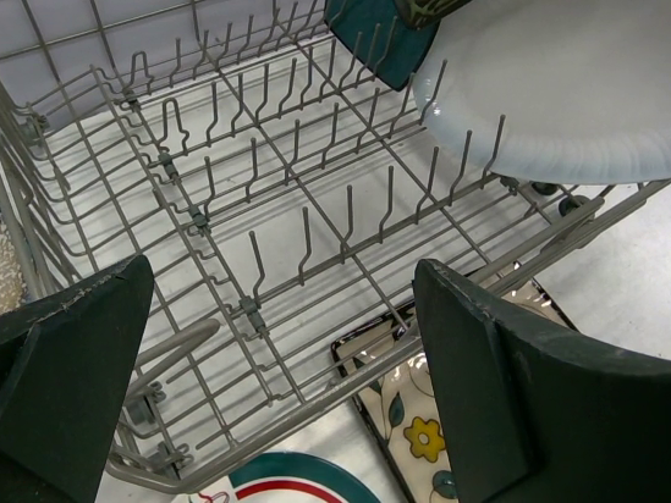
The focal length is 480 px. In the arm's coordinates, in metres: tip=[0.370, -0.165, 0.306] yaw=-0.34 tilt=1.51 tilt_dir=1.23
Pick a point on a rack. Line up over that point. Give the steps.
Rack: at (284, 188)
Spot straight below the gripper: (272, 445)
Error right in the picture ≈ 0.003 m
Error up in the picture ≈ 0.252 m
Picture right, in the arm's axes = (cos(yaw), sin(yaw)) = (cos(-0.34), sin(-0.34)) = (0.943, -0.333)
Picture up, in the arm's axes = (-sin(yaw), cos(yaw)) = (0.333, 0.943)
Move = error right * picture right + error up * picture up = 0.003 * (0.943, -0.333) + 0.252 * (0.333, 0.943) = (0.087, 0.237) m
Target = tip + move = (0.370, -0.165) + (0.087, 0.237) = (0.457, 0.072) m
Distance to move = sqrt(0.087^2 + 0.237^2) = 0.252 m
Lined up already (within 0.02 m)? 0.252 >= 0.02, so no
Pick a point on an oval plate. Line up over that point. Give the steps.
Oval plate: at (577, 48)
Spot straight below the gripper: (272, 445)
Error right in the picture ≈ 0.245 m
Error up in the picture ≈ 0.276 m
Picture right, in the arm's axes = (cos(yaw), sin(yaw)) = (cos(-0.34), sin(-0.34)) = (0.943, -0.333)
Picture up, in the arm's axes = (-sin(yaw), cos(yaw)) = (0.333, 0.943)
Move = error right * picture right + error up * picture up = 0.245 * (0.943, -0.333) + 0.276 * (0.333, 0.943) = (0.323, 0.179) m
Target = tip + move = (0.370, -0.165) + (0.323, 0.179) = (0.693, 0.014) m
Distance to move = sqrt(0.323^2 + 0.179^2) = 0.369 m
Lined up already (within 0.02 m)? 0.369 >= 0.02, so no
